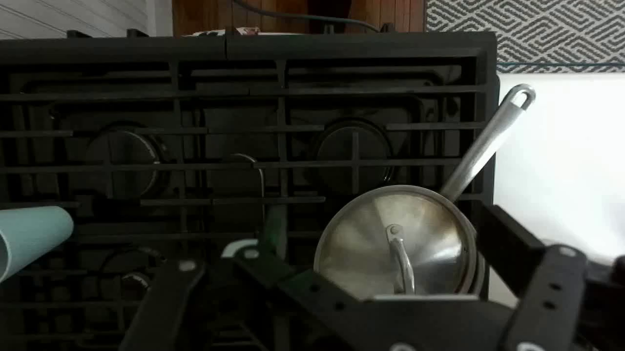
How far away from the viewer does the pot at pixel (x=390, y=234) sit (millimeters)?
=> Estimated at 399 mm.
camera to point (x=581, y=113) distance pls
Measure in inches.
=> About 21.0 in.
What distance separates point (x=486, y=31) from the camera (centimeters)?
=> About 49.8 cm from the camera.
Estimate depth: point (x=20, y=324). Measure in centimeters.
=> Looks like 54.7 cm.
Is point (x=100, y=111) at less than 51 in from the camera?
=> yes
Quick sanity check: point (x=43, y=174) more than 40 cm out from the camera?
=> yes
